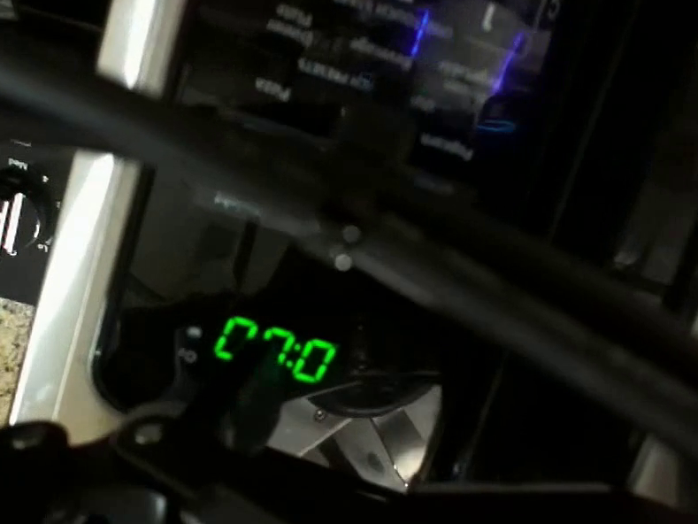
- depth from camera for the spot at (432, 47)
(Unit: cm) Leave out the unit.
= 14.5
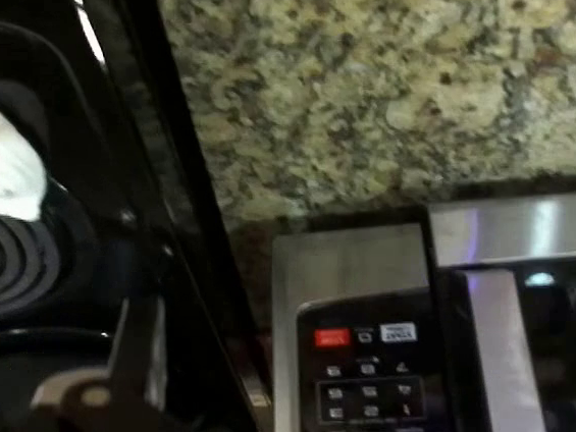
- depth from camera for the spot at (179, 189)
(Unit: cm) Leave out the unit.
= 42.0
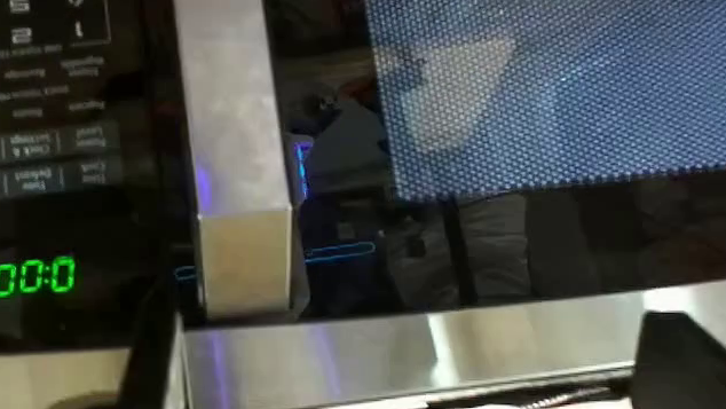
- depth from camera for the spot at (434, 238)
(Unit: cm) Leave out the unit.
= 26.8
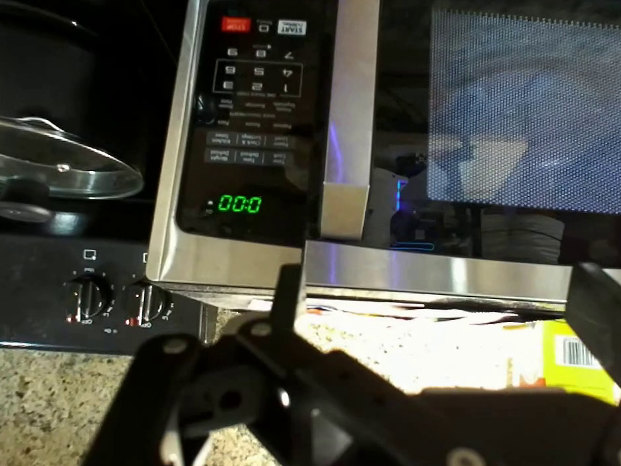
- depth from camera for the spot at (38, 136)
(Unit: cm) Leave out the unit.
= 45.4
